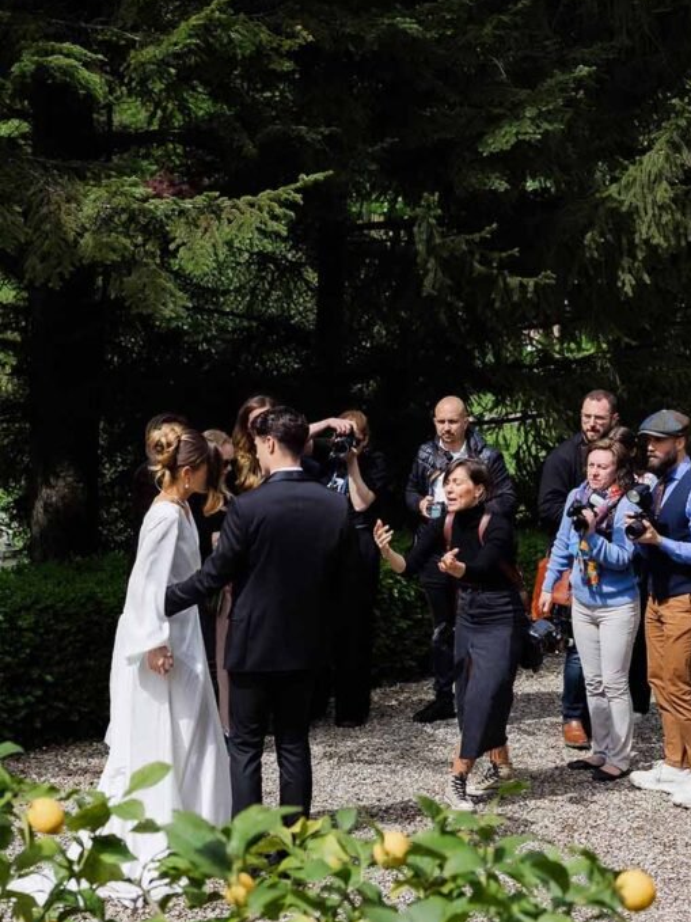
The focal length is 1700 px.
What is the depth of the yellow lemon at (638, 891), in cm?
290.2
